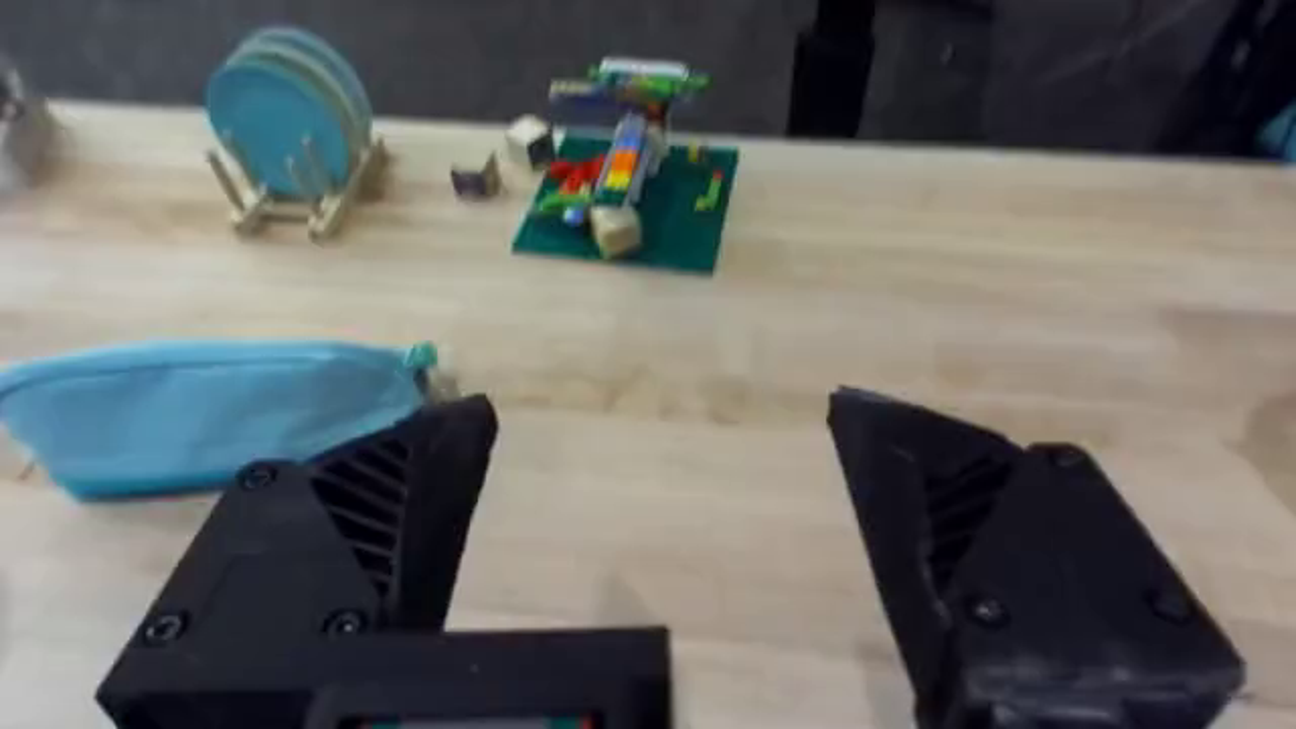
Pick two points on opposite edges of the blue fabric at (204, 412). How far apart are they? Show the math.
Physical size ≈ 22.7 cm
Edges: (13, 433), (419, 390)
Size in pixels = √((419 - 13)² + (433 - 390)²) = 408 px
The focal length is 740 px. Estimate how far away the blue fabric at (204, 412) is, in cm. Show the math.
Depth = focal length × physical size / size in pixels = 740 × 22.7 / 408 = 41.2 cm
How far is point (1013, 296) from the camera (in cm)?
54.0
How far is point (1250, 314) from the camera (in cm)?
52.3
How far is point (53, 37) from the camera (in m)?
2.65
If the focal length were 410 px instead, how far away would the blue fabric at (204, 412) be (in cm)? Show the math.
Depth = focal length × physical size / size in pixels = 410 × 22.7 / 408 = 22.8 cm
